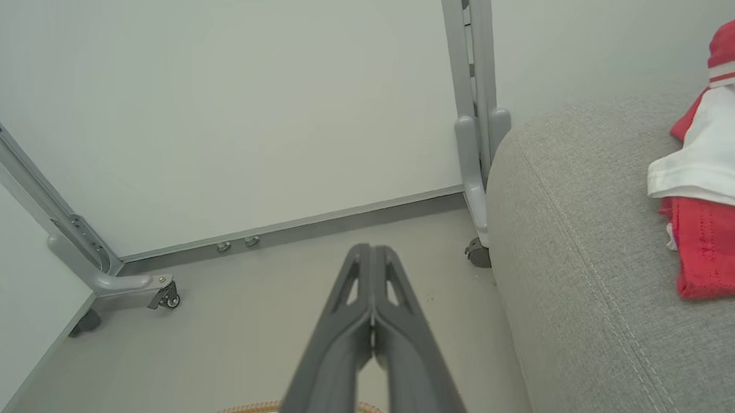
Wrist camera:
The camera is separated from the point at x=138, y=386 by 748 millimeters.
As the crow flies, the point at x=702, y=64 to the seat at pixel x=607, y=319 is 720 millimeters.
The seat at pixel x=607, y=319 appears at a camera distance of 267 millimeters.
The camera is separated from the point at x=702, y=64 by 712 millimeters.
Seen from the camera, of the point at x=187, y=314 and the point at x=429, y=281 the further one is the point at x=187, y=314.
